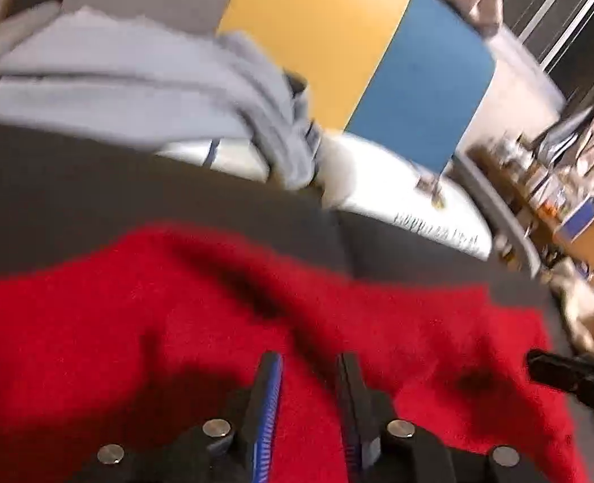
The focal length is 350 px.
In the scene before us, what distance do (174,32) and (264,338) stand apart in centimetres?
65.1

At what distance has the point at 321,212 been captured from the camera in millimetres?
347

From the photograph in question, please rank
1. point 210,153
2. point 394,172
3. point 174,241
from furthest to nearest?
point 394,172
point 210,153
point 174,241

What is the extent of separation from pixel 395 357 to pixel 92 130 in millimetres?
458

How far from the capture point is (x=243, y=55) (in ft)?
2.005

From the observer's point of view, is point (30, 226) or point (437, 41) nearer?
point (30, 226)

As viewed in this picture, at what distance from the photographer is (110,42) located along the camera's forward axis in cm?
45.5

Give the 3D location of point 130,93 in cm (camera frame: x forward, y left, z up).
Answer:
(43.5, 24.3, 21.9)

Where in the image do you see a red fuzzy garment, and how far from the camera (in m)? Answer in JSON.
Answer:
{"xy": [216, 326], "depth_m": 0.181}

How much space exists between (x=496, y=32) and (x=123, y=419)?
119.8 centimetres

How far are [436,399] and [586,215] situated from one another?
7.194 feet

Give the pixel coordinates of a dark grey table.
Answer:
(6, 190)

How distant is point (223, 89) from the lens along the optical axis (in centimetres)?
52.6

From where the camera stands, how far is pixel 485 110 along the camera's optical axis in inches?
47.96

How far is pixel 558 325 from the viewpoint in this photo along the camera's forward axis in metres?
0.494

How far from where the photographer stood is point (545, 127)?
132.9cm

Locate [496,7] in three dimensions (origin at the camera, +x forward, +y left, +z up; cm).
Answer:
(69.8, -55.0, 67.8)

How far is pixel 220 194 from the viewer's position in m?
0.294

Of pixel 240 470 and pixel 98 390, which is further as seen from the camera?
pixel 98 390
